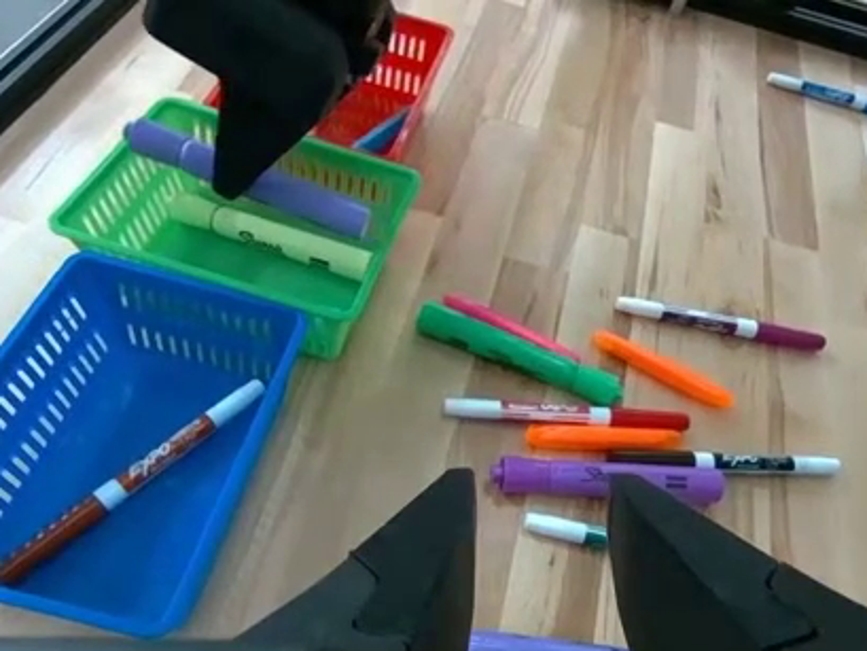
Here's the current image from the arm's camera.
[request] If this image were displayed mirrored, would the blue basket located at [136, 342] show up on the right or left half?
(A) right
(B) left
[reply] (A) right
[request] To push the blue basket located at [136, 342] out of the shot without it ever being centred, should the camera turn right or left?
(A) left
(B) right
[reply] (B) right
